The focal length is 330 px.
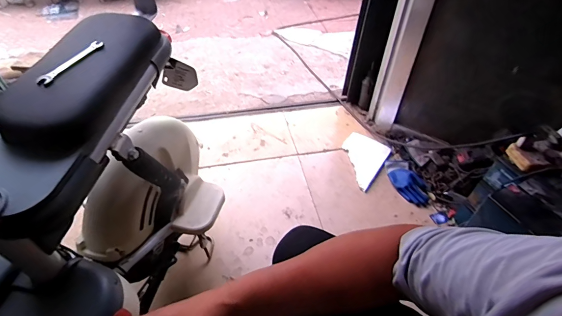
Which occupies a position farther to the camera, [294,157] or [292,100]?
[292,100]

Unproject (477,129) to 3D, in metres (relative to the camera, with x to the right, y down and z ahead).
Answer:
(0.681, -0.097, 1.152)

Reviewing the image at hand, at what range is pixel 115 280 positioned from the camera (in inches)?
22.05

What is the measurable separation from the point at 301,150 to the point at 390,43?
506mm

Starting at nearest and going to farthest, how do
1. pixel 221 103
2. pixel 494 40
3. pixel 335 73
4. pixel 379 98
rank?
pixel 494 40 < pixel 379 98 < pixel 221 103 < pixel 335 73

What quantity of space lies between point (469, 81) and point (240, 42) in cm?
148.0

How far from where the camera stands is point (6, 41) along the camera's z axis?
7.263ft

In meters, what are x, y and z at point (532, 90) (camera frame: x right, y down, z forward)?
(0.793, -0.213, 1.050)

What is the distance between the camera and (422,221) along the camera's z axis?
1.11 meters

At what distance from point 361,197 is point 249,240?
1.396 ft

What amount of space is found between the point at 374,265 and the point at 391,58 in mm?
995

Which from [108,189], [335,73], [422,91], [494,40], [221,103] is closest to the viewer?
[108,189]

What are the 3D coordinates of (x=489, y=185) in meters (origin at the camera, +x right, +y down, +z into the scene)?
(0.613, 0.081, 0.981)

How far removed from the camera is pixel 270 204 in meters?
1.13

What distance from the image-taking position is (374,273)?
1.256ft

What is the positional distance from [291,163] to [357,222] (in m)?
0.33

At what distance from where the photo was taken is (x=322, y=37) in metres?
2.27

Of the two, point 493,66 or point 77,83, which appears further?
point 493,66

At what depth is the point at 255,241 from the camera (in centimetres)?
102.8

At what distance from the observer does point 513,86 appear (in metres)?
1.06

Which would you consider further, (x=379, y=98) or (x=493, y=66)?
(x=379, y=98)

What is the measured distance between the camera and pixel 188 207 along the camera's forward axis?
80.3cm

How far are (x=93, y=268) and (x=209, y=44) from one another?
5.958ft
